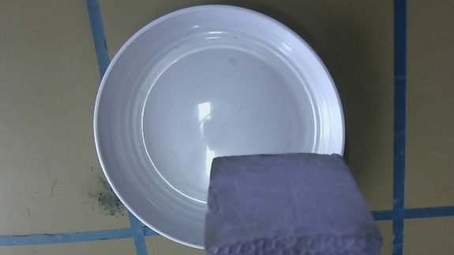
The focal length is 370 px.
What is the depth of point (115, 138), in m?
0.301
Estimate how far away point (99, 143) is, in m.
0.294
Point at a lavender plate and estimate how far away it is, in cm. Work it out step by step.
Position in the image: (181, 109)
Edge pixels: (107, 181), (309, 46)
Apparent size = sqrt((309 - 107)^2 + (181 - 46)^2) = 243 px
Actual size ≈ 19.2 cm
Depth = focal length * actual size / apparent size = 370 * 19.2 / 243 = 29.2 cm
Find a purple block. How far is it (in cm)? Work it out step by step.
Position in the image: (291, 229)
Edge pixels: (204, 242), (381, 242)
Apparent size = 381 - 204 = 177 px
Actual size ≈ 5.7 cm
Depth = focal length * actual size / apparent size = 370 * 5.7 / 177 = 11.9 cm
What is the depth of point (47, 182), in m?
0.333
